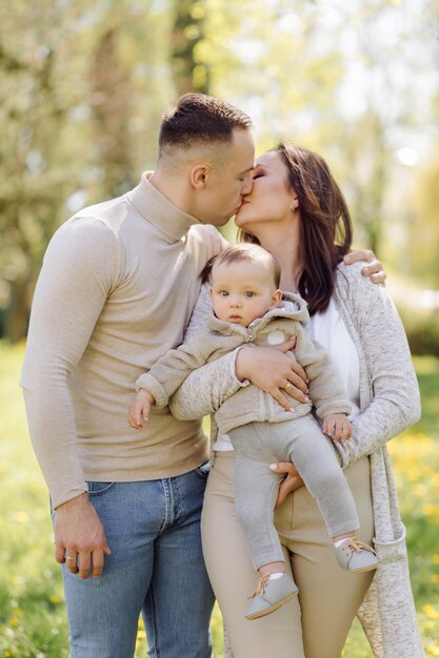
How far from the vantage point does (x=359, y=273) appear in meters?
2.83

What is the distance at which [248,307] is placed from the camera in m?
2.54

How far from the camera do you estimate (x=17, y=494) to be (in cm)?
638

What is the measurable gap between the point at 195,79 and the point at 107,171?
10665mm

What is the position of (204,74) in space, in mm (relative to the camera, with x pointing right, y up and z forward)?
(-166, 2884, 8961)

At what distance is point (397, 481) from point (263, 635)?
4582 mm

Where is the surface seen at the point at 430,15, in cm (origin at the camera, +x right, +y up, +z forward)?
(208, 311, 786)

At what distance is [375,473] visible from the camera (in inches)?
106

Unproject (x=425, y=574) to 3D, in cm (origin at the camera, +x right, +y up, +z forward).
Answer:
(124, -148, 477)

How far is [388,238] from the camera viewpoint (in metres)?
34.3

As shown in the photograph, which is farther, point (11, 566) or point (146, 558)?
point (11, 566)

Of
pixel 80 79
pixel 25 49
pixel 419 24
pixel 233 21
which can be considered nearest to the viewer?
pixel 233 21

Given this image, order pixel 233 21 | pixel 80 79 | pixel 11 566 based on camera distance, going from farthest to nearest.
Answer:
pixel 80 79, pixel 233 21, pixel 11 566

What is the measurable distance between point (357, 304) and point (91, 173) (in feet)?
58.8

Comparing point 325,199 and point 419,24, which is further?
point 419,24

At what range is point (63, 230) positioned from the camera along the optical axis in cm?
243

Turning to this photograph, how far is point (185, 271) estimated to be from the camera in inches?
108

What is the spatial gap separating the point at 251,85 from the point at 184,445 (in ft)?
24.4

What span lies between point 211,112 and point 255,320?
0.72 m

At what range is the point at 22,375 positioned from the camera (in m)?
2.40

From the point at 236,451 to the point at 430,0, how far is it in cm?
626

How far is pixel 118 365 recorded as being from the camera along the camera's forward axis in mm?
2559

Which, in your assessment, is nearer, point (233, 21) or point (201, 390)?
point (201, 390)
